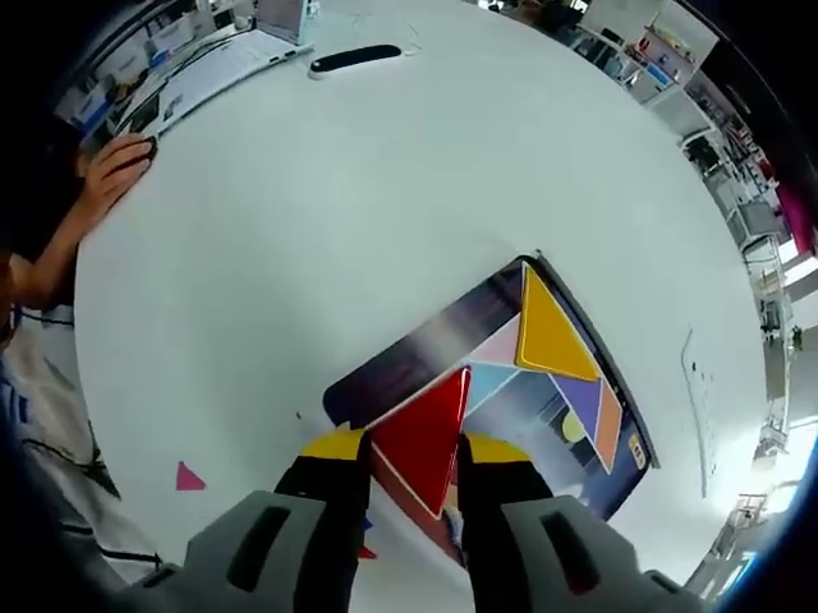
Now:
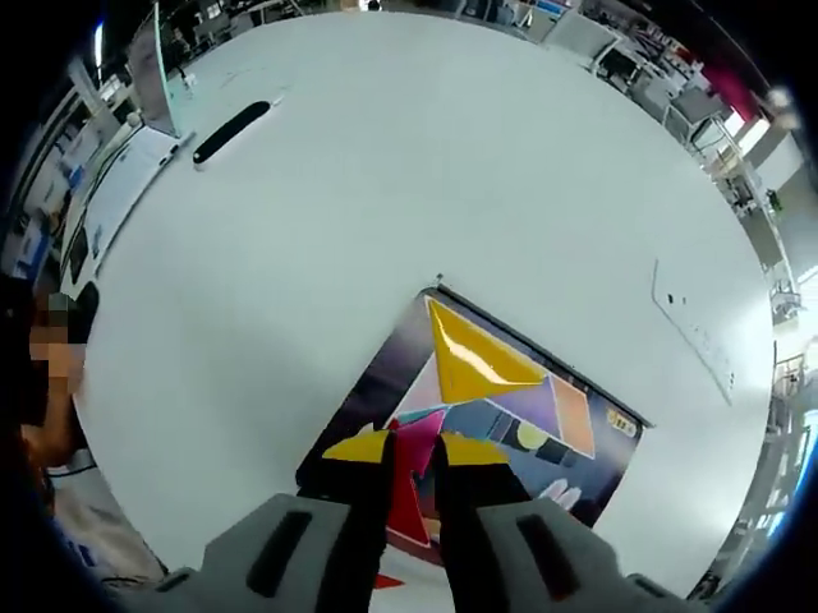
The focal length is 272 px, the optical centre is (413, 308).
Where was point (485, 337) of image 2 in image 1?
[563, 319]
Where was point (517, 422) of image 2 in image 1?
[566, 409]
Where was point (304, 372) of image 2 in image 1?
[375, 288]
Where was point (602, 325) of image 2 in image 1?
[641, 359]
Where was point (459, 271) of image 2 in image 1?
[549, 257]
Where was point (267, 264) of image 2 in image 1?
[370, 177]
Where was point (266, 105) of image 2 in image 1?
[397, 50]
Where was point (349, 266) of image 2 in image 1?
[454, 210]
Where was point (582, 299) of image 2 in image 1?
[633, 329]
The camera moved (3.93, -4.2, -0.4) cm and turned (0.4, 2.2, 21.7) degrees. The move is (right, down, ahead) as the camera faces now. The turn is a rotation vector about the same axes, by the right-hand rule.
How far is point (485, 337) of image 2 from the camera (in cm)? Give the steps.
Same point in image 1: (563, 319)
Lens distortion: too large to triangulate
Depth ≈ 15.3 cm
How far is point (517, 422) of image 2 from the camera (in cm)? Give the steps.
Same point in image 1: (566, 409)
Lens distortion: too large to triangulate
Depth ≈ 13.8 cm
